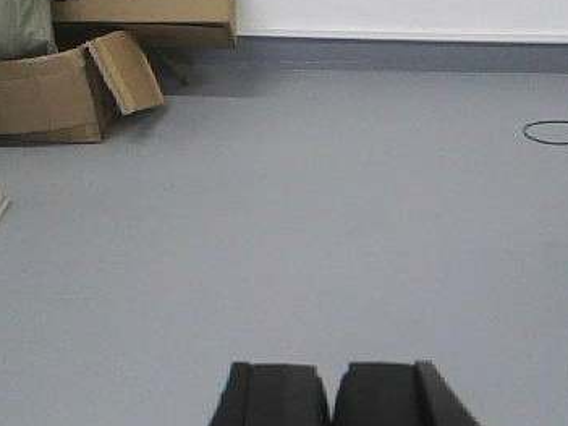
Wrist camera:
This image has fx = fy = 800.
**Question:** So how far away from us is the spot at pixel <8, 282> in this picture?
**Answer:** 1.66 metres

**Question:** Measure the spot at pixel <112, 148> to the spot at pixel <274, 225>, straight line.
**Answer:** 0.59 metres

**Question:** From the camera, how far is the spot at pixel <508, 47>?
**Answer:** 2.55 metres

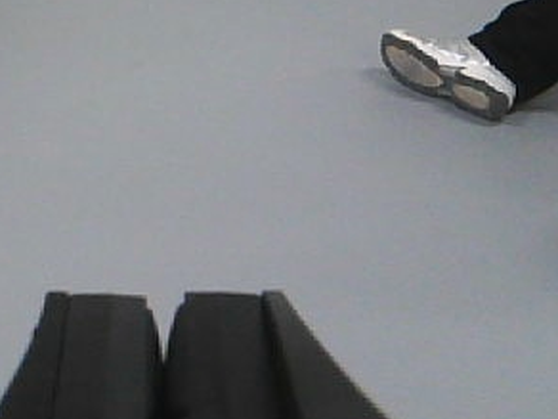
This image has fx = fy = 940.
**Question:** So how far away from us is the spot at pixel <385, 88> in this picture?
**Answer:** 2.03 metres

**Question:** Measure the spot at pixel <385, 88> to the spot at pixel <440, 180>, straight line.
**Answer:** 0.34 metres

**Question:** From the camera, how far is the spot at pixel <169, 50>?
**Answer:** 2.10 metres

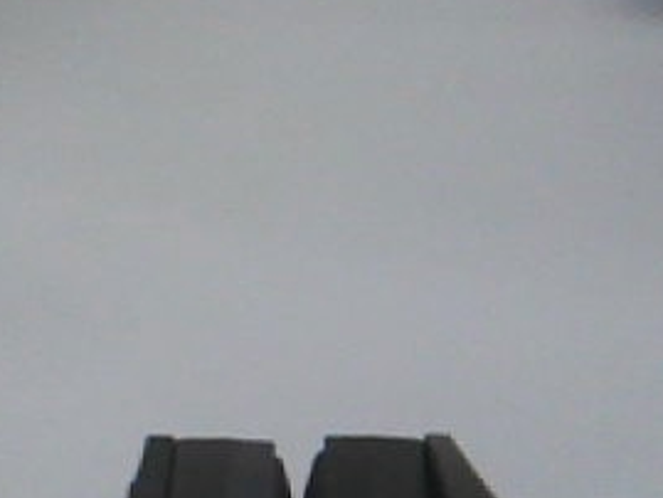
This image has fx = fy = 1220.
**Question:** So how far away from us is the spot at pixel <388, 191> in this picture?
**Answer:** 1.94 metres

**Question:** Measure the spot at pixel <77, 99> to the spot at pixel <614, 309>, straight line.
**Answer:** 1.03 metres

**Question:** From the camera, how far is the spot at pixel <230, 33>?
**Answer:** 2.43 metres

